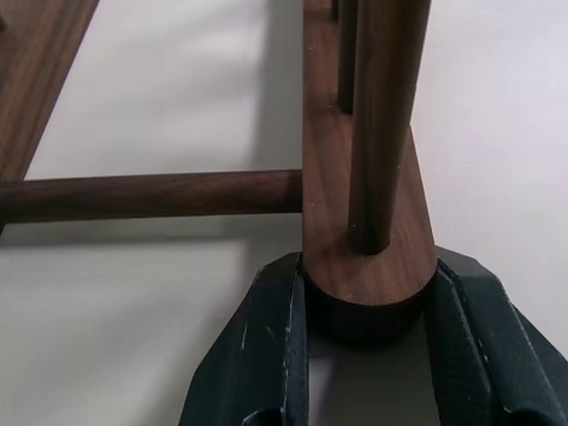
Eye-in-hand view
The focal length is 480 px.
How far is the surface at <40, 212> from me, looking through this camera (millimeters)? 107mm
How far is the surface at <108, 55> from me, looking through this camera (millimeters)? 164mm
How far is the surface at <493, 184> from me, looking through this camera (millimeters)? 118mm
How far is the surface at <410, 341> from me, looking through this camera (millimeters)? 95mm
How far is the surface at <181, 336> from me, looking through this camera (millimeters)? 99mm
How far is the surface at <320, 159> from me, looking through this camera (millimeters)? 99mm
